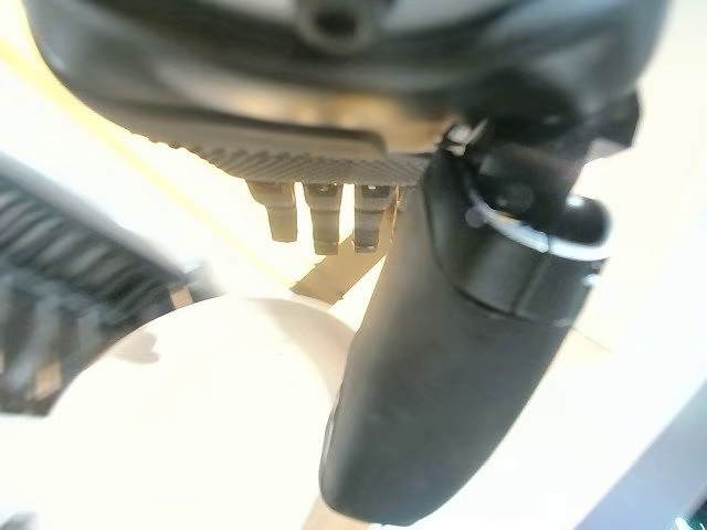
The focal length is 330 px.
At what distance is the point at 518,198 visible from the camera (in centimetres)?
5.2

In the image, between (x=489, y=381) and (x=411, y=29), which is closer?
(x=411, y=29)

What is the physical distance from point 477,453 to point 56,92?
1.448ft

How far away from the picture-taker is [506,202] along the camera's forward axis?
5.2 cm

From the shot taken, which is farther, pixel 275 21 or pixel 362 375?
pixel 362 375

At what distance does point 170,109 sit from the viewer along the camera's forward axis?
0.048 meters

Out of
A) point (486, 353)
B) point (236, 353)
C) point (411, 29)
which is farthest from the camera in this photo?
point (236, 353)

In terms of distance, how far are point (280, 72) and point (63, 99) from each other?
15.95 inches

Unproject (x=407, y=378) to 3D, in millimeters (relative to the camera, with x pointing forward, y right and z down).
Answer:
(70, 8, 20)

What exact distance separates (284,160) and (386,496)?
0.088 metres

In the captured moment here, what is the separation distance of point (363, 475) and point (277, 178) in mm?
78

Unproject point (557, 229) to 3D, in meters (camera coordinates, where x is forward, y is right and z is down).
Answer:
(0.052, 0.029, -0.008)

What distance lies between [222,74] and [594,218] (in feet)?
0.179

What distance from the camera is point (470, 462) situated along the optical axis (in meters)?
0.077

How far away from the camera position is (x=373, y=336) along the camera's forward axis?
0.227 feet

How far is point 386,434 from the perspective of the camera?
0.259 ft

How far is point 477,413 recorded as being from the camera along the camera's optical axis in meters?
0.069

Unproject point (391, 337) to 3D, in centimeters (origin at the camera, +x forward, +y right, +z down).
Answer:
(6.7, 0.4, 1.1)

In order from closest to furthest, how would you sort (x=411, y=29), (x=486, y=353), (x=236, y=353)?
(x=411, y=29)
(x=486, y=353)
(x=236, y=353)

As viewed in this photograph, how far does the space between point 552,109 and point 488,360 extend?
0.137 ft

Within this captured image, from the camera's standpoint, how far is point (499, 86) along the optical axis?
1.76 inches

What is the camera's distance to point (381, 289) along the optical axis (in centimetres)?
6.6
